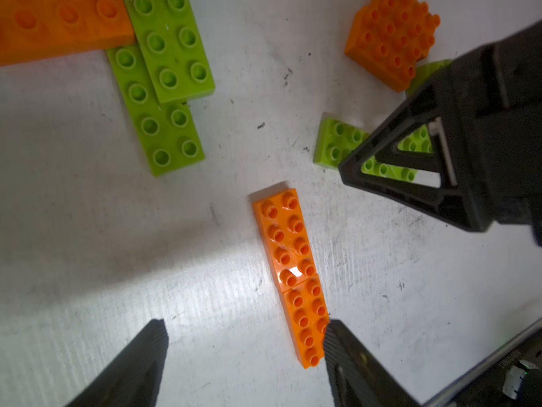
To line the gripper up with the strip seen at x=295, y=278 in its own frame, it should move 3.5 cm right and 2.8 cm down.
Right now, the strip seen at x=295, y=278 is 7.2 cm from the gripper tips.
